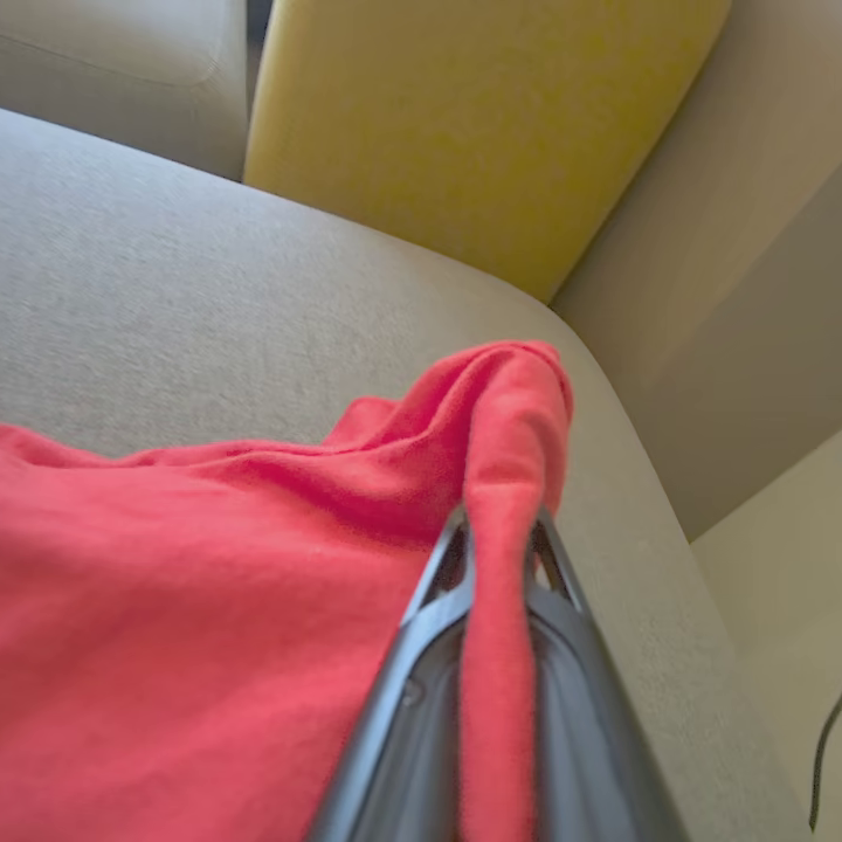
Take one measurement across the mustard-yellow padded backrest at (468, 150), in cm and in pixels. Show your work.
Physical span ≈ 32.2 cm
Edge pixels: (248, 150), (649, 150)
Apparent span = 649 − 248 = 401 px
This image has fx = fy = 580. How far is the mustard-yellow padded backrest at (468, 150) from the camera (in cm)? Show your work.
Distance from the camera = focal length × physical span / apparent span = 580 × 32.2 / 401 = 46.6 cm
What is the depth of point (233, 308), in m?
0.272
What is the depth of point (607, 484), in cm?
34.1
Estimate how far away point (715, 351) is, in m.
0.418
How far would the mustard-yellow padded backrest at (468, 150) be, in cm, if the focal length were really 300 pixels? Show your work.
Distance from the camera = focal length × physical span / apparent span = 300 × 32.2 / 401 = 24.1 cm
